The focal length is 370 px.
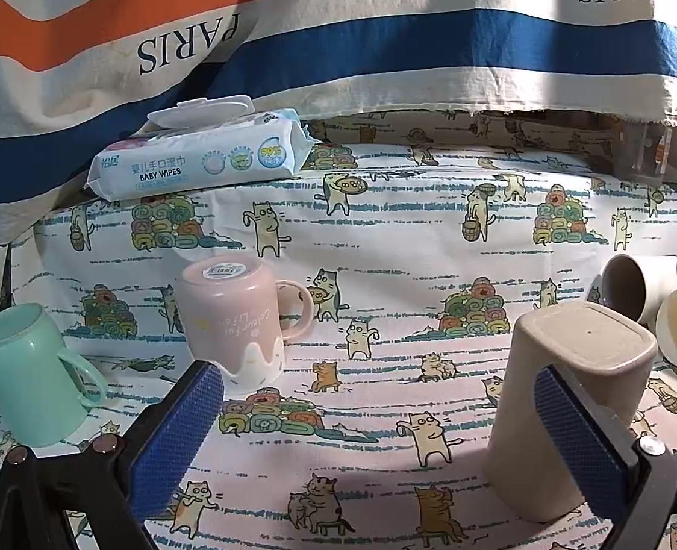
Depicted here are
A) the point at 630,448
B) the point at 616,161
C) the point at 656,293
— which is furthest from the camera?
the point at 616,161

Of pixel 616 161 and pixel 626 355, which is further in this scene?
pixel 616 161

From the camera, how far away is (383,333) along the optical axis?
355 millimetres

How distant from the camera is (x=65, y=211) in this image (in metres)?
0.30

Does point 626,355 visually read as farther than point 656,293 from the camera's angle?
No

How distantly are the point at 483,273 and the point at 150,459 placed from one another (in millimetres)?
337

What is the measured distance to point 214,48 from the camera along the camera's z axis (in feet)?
1.10

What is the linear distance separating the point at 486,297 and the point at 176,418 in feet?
1.09

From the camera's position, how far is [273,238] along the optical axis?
1.082 feet

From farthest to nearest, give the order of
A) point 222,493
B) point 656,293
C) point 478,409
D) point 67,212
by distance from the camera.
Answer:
point 67,212 > point 656,293 > point 478,409 > point 222,493

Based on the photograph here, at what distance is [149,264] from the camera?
1.072ft

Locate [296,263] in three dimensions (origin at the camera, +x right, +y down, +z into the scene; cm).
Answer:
(-3.9, -1.0, 34.0)

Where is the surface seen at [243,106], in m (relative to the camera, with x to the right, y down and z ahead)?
(-0.091, -0.153, 0.309)

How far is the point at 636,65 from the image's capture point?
25.6 cm

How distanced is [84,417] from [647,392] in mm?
462

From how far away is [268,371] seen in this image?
289 millimetres

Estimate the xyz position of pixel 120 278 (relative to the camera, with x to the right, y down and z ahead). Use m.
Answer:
(-0.222, 0.006, 0.330)

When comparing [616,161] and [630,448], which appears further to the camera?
[616,161]

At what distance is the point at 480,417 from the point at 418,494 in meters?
0.08

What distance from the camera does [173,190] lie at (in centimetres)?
30.4

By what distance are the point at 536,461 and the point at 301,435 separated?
0.15 m

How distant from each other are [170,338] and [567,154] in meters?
0.55

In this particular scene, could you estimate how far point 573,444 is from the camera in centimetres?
7.5
